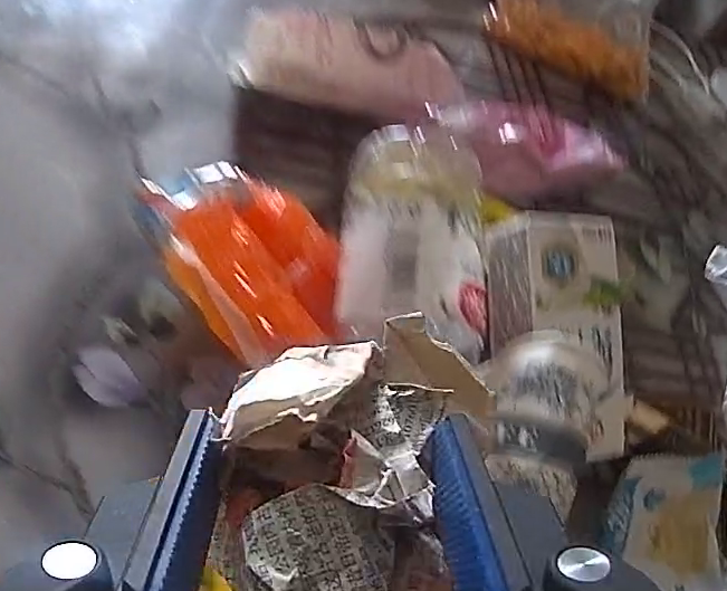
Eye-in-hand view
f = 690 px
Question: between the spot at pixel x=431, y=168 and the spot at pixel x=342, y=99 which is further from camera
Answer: spot at pixel x=342, y=99

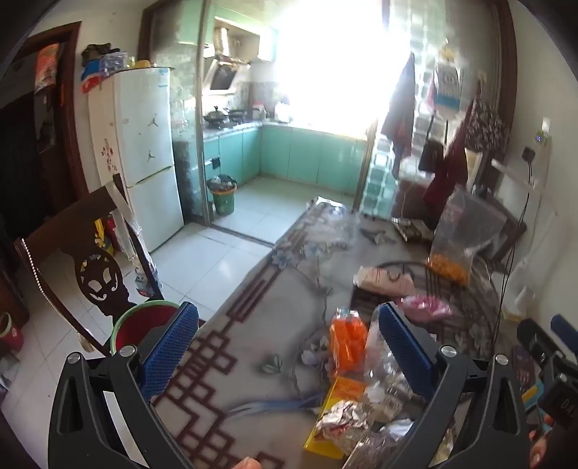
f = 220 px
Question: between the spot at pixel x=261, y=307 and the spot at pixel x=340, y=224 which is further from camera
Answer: spot at pixel x=340, y=224

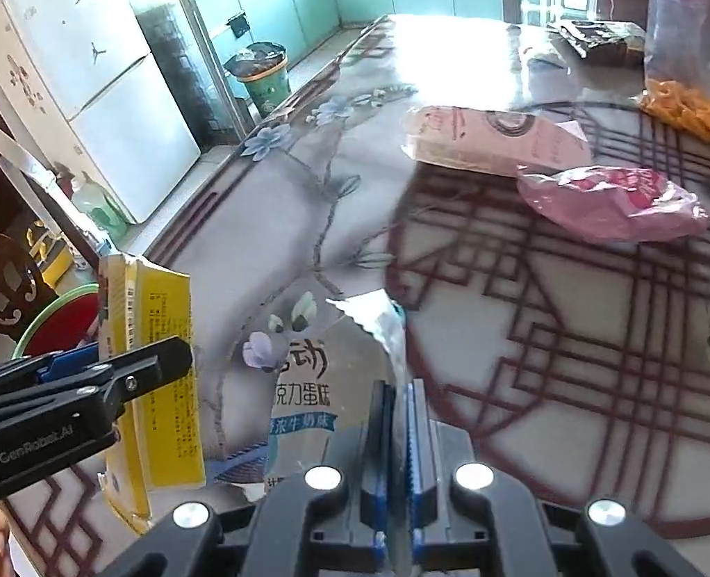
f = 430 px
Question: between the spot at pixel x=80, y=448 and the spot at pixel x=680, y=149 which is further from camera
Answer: spot at pixel x=680, y=149

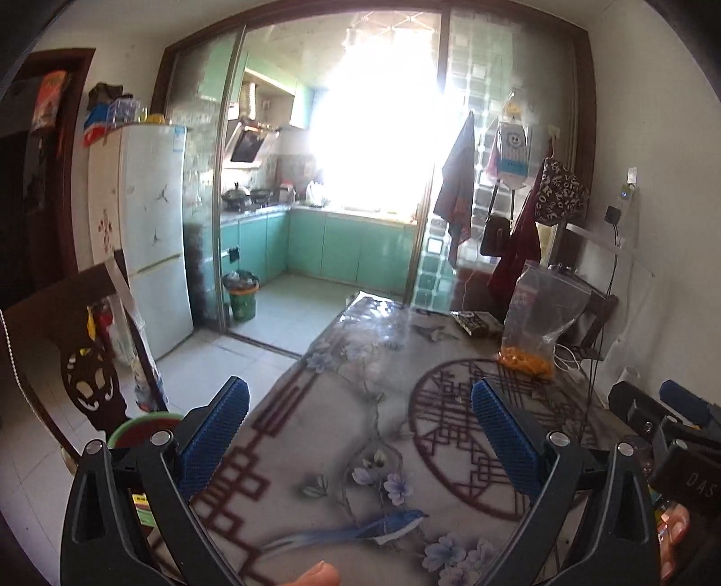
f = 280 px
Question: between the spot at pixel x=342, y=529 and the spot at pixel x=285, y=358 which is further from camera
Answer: spot at pixel x=285, y=358

